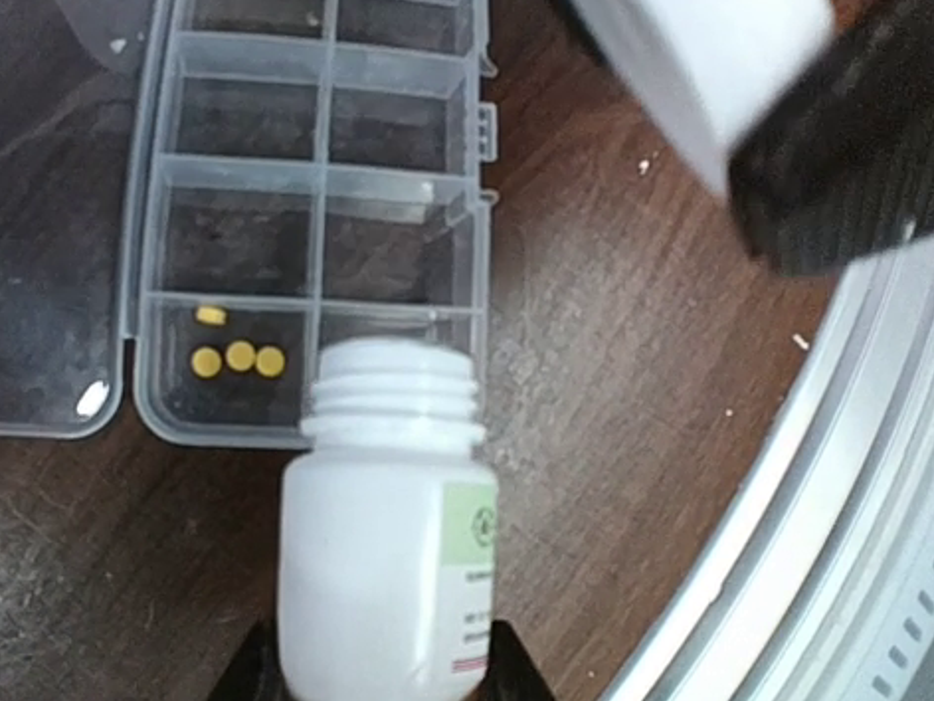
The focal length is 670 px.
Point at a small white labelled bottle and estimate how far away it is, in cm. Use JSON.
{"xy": [388, 507], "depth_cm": 7.7}
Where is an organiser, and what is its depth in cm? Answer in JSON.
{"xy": [121, 135], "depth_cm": 13.2}
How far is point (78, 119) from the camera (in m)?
0.130
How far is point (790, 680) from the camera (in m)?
0.150
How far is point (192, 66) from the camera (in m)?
0.135
